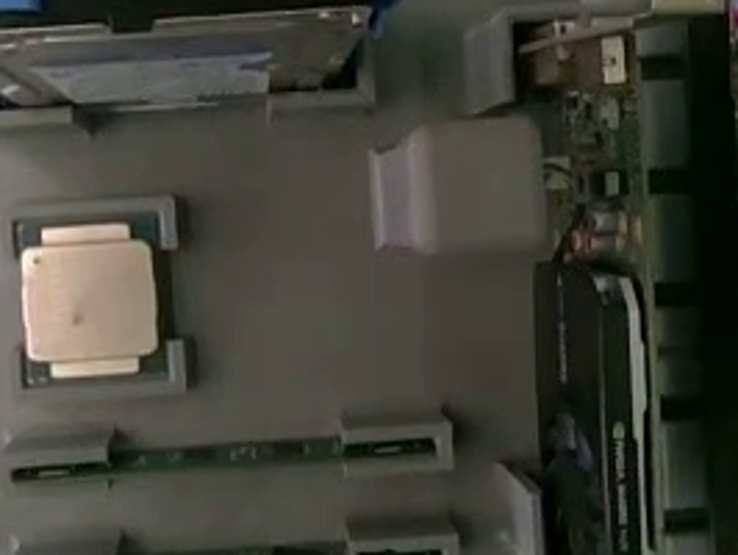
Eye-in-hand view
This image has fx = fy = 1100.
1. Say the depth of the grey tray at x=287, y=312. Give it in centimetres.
37.1 cm, roughly.
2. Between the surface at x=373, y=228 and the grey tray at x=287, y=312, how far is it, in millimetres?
Somewhere around 40 mm.
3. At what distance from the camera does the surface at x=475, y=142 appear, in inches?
I'd say 9.3 in.
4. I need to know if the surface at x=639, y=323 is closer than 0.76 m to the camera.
yes
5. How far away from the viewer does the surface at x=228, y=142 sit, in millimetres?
Looks like 366 mm.
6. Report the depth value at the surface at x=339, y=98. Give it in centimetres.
33.0 cm from the camera.
